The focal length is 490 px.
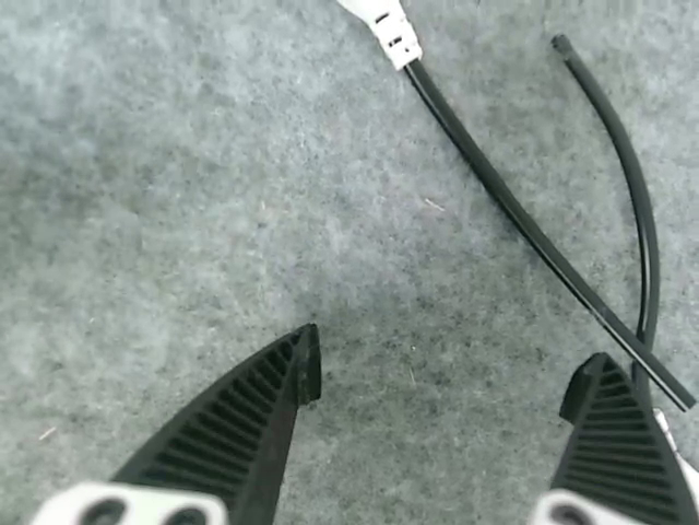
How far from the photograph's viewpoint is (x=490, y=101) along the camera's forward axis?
153mm

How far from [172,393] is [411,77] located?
0.112 metres

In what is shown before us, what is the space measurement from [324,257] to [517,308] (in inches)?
2.44

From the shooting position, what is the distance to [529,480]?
15.3 cm

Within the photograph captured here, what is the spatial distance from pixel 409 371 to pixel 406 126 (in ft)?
0.238

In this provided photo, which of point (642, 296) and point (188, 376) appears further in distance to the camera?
point (642, 296)

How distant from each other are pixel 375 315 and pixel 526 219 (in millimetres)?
56

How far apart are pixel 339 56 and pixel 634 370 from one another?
5.29 inches

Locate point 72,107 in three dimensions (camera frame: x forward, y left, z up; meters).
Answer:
(0.131, 0.071, 0.039)

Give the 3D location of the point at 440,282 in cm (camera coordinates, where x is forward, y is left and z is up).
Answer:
(14.9, -2.9, -0.8)

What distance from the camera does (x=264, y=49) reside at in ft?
0.460

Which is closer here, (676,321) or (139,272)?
(139,272)

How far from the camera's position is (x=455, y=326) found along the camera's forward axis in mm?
149

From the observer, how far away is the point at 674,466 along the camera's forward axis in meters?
0.077

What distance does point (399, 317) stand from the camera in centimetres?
14.6

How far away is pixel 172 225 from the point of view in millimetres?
135

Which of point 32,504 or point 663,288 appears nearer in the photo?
point 32,504

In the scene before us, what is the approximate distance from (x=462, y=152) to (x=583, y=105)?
0.045 metres

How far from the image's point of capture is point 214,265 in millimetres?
136

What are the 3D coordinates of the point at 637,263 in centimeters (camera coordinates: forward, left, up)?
(16.2, -9.5, -0.2)

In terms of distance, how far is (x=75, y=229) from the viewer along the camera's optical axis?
0.427 feet
